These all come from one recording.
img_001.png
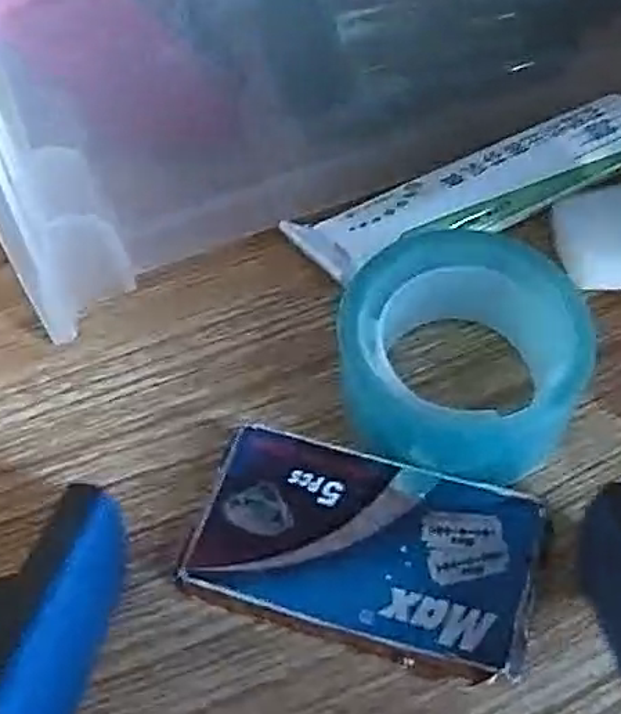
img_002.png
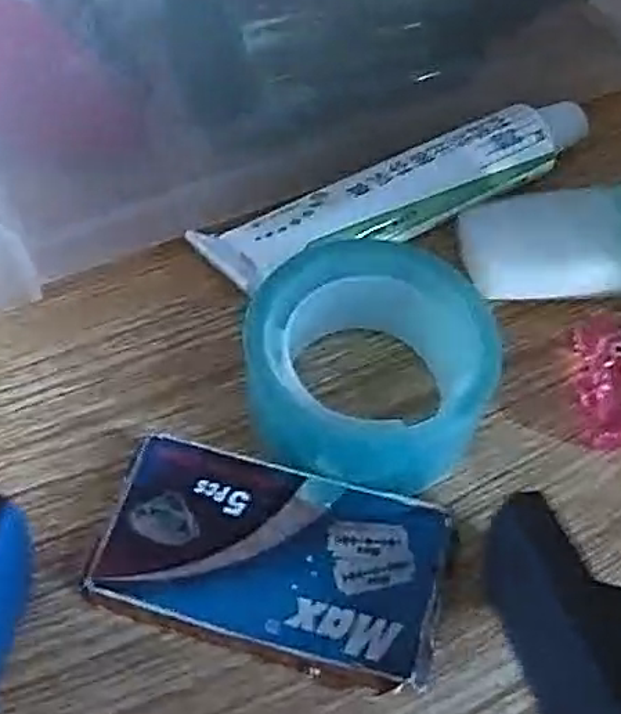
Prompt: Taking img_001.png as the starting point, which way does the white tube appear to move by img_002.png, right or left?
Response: left

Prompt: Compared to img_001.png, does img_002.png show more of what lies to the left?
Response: no

